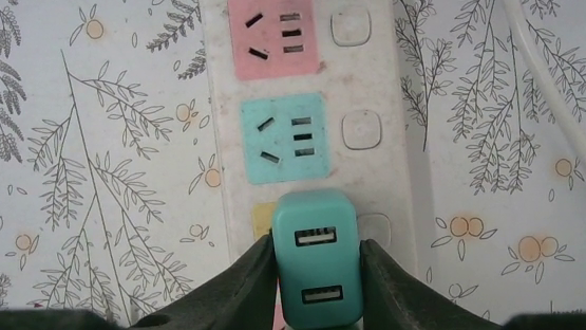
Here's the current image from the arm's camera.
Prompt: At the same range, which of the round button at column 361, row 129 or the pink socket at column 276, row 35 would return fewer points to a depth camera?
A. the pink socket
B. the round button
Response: B

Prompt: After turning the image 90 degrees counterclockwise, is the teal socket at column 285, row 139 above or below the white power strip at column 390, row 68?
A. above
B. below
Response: B

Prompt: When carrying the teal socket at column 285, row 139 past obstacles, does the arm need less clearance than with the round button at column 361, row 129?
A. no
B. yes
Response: A

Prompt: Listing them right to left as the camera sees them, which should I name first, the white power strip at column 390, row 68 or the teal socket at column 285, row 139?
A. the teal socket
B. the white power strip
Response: B

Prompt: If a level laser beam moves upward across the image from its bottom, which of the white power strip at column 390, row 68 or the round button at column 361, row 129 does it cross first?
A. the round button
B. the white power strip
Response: A

